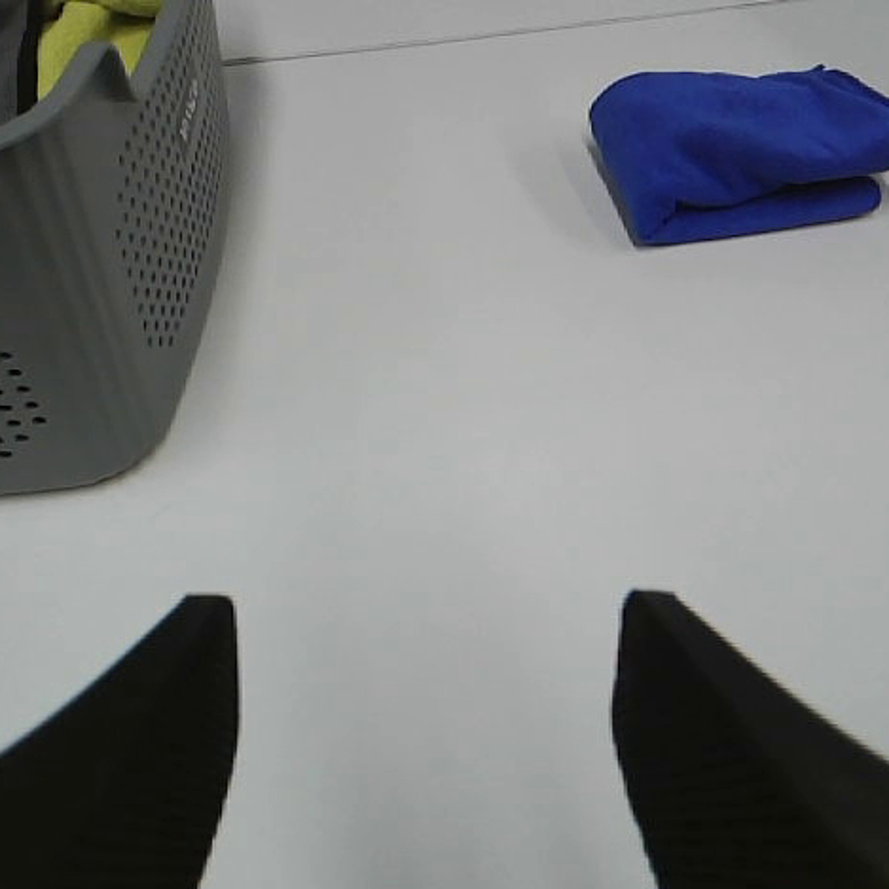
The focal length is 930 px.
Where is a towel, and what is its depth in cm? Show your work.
Location: (713, 156)
Endpoints: (751, 78), (770, 229)
Apparent size = sqrt((770 - 751)**2 + (229 - 78)**2) = 152 px
Actual size ~ 9.3 cm
Depth = focal length * actual size / apparent size = 930 * 9.3 / 152 = 56.9 cm
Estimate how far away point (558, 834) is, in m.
0.340
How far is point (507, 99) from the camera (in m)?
0.651
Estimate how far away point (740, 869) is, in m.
0.082
